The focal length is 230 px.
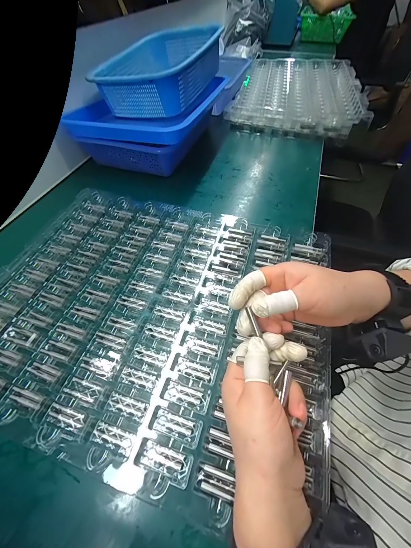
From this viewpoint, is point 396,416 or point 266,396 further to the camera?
point 396,416

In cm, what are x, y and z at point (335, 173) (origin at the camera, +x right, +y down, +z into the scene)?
(104.5, -80.8, 180.8)

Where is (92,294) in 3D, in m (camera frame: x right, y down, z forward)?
(-0.172, 0.031, 0.352)

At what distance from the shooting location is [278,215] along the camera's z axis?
45.7 cm

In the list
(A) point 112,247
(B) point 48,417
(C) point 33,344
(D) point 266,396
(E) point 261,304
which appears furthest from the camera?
(A) point 112,247

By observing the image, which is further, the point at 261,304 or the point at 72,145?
the point at 72,145

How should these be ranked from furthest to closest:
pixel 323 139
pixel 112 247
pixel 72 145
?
pixel 323 139 > pixel 72 145 > pixel 112 247

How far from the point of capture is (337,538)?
0.149m

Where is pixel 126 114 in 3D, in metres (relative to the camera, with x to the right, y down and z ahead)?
(-0.182, -0.372, 0.526)

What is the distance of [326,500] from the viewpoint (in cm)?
20.5

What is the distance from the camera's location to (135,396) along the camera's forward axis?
272 millimetres

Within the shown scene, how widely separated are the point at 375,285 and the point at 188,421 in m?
0.246

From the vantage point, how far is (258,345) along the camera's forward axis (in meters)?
0.213

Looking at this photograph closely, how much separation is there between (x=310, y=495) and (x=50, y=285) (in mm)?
414

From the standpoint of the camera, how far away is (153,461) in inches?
9.30

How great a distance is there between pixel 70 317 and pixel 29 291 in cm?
9.1

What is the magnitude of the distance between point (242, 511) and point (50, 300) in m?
0.344

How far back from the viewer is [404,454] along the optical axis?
0.782 ft

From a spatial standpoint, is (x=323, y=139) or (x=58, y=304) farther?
(x=323, y=139)

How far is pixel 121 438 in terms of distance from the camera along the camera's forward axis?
248 millimetres

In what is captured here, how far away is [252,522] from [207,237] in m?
0.351

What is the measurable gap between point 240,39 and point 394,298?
4.866ft

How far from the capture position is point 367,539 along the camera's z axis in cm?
14.4
